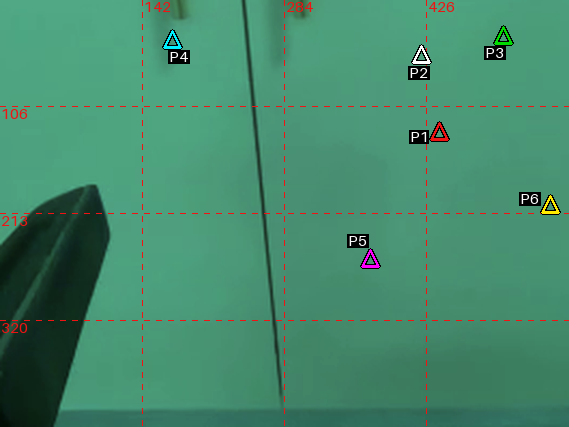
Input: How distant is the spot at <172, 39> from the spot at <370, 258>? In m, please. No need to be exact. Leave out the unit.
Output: 0.26
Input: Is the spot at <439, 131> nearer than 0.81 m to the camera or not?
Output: yes
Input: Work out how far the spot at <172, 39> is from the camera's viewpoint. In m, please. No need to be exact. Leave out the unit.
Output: 0.51
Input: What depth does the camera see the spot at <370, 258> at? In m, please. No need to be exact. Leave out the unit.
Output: 0.63
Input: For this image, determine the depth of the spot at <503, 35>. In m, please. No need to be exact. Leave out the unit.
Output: 0.50
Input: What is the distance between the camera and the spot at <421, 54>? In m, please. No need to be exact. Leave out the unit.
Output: 0.51
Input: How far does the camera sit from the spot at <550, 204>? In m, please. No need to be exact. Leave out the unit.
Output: 0.58
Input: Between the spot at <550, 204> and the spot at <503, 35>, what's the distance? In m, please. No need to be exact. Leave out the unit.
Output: 0.16
